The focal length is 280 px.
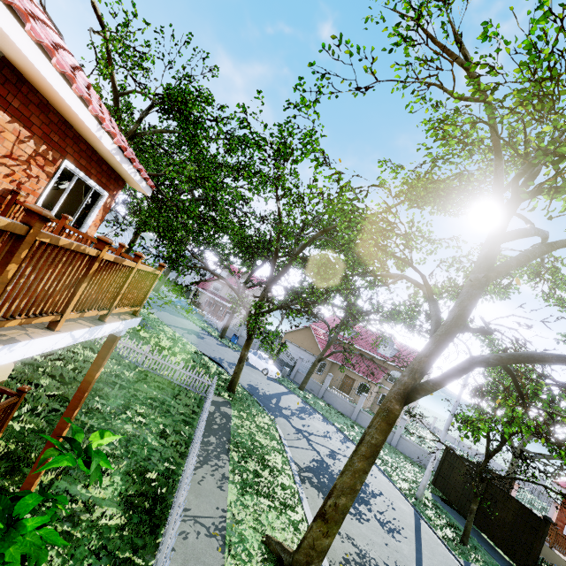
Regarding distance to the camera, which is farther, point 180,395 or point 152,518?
point 180,395

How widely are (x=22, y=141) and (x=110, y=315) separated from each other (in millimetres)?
3393

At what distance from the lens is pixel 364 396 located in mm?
25562

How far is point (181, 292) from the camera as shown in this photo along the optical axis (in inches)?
517

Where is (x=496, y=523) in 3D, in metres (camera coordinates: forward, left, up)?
(13.94, -10.52, -11.87)

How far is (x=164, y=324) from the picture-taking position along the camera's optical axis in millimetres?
26062

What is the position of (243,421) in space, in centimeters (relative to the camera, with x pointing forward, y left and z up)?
(1341, 186, -656)

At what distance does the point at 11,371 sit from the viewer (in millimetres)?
8102

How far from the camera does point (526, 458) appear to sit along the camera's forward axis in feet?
38.2

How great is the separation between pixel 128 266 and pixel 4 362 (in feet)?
6.04

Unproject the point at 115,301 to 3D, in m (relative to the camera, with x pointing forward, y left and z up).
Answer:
(4.06, 2.40, -0.26)

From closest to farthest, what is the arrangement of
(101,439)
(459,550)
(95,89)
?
(101,439) < (95,89) < (459,550)

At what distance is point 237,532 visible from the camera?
690 cm

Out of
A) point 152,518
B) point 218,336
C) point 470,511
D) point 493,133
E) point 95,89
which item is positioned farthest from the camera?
point 218,336

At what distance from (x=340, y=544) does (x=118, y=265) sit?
10211 mm

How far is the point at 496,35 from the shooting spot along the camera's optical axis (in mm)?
5473

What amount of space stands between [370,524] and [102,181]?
14214 mm

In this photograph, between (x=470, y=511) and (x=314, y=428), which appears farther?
(x=314, y=428)

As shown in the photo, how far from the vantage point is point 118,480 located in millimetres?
6535

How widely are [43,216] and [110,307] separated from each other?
2.30 metres

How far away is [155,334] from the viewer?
20.0 metres

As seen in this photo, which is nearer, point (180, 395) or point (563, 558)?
point (180, 395)

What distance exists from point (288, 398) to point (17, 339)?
2155 cm
